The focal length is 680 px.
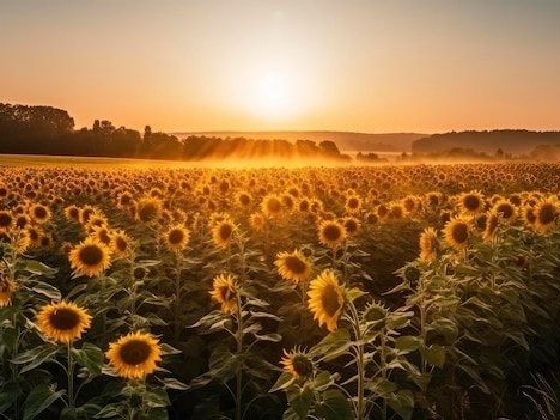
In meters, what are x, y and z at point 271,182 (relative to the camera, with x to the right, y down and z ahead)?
(-0.23, -0.70, 17.17)

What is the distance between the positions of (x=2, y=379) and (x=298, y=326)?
113 inches

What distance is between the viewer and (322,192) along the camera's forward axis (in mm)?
15773

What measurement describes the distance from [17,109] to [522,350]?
7464 centimetres

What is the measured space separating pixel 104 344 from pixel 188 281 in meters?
1.57

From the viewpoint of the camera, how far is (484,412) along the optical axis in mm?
6481

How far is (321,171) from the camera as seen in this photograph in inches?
1081

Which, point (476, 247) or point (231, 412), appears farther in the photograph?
point (476, 247)

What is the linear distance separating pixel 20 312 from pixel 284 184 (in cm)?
1175

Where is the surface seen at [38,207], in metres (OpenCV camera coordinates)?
(-3.53, -0.04, 9.84)

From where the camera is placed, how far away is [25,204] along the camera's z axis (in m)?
11.2

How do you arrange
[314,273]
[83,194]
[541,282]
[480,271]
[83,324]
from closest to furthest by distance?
[83,324] → [314,273] → [480,271] → [541,282] → [83,194]

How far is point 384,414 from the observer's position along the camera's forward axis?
4831 millimetres

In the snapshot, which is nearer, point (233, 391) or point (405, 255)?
point (233, 391)

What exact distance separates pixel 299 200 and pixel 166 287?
4.32 metres

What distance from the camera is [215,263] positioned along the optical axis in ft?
24.5

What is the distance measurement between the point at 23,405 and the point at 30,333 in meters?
0.55

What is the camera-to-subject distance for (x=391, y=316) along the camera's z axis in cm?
400

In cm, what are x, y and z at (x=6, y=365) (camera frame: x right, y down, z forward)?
(-203, 115, 498)

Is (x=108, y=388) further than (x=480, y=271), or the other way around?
(x=480, y=271)

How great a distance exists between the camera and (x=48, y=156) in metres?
69.7

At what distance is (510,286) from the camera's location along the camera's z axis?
277 inches

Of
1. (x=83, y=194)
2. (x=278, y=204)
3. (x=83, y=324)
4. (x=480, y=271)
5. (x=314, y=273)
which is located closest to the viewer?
(x=83, y=324)
